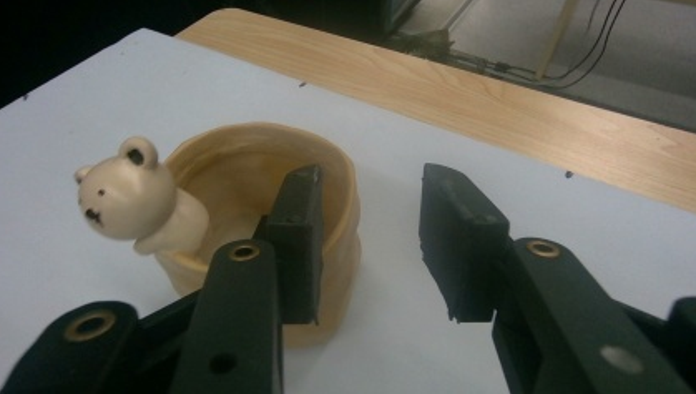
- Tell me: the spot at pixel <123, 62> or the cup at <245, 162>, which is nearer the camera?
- the cup at <245, 162>
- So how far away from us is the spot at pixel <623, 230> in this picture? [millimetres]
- 195 millimeters
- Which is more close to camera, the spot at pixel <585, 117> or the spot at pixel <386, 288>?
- the spot at pixel <386, 288>
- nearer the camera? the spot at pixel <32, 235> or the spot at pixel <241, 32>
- the spot at pixel <32, 235>
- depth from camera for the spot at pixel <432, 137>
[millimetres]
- 245 millimeters
